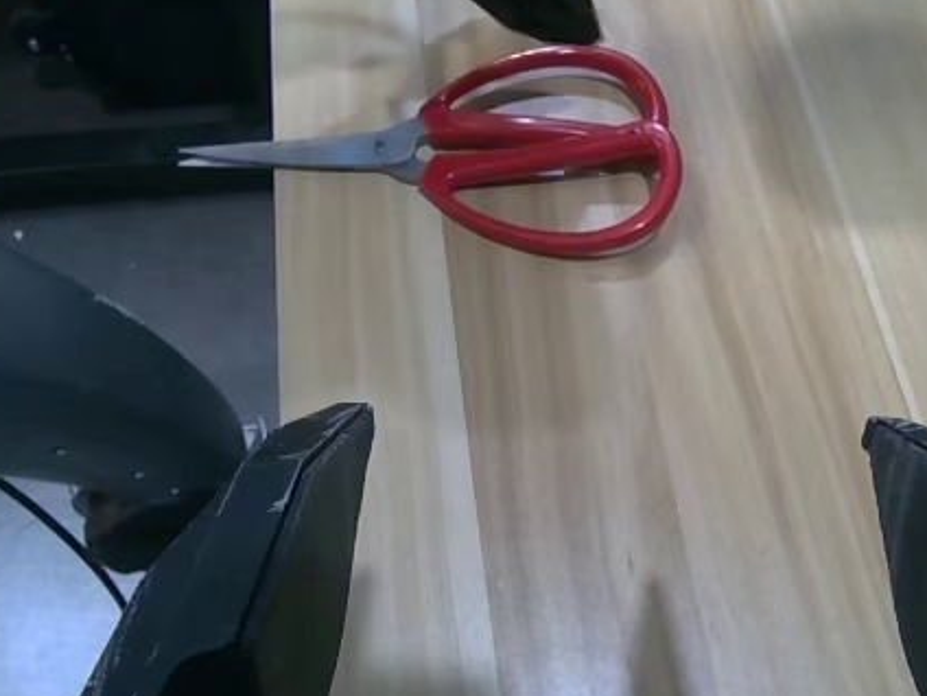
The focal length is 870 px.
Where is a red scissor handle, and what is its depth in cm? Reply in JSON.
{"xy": [523, 147], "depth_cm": 28.9}
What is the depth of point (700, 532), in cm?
24.5
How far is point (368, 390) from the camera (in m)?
0.256
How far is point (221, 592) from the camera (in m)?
0.083
